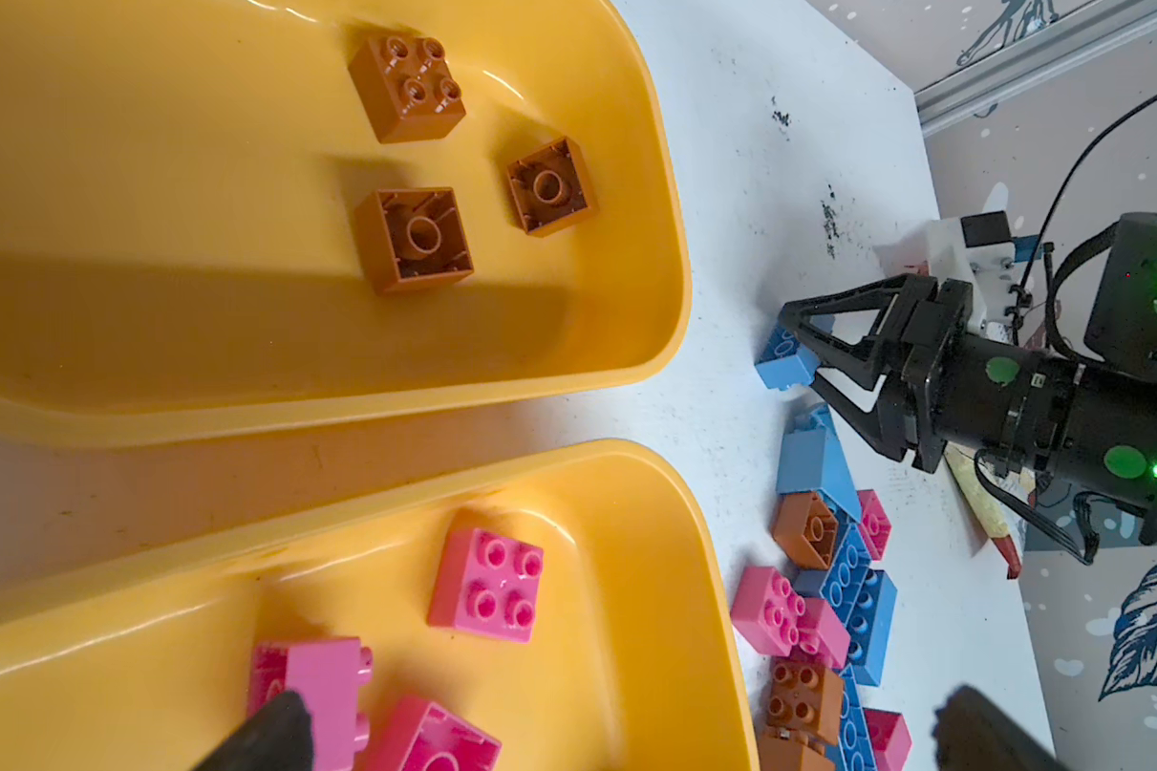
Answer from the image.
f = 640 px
[request] Would you say the small brown lego near (406, 84) is wider than 17 mm?
[a] Yes [b] No
[reply] a
[request] The small brown lego near (406, 84) is the goal: which vertical direction on screen gets the studded pink cube near (323, 669) there?
[a] up [b] down
[reply] a
[request] Tell me: right or left, which way does the studded pink cube near (323, 669) have to move to be centred across the width of the photo?
[a] left [b] right
[reply] b
[request] With respect to the pink lego near (431, 760), what is the relative position of the small brown lego near (406, 84) along the camera's left/right, up/down and forward/back axes?
[a] right by 23 mm, down by 210 mm, forward by 46 mm [b] left by 23 mm, up by 210 mm, forward by 46 mm [c] left by 23 mm, down by 210 mm, forward by 46 mm [d] right by 23 mm, up by 210 mm, forward by 46 mm
[reply] b
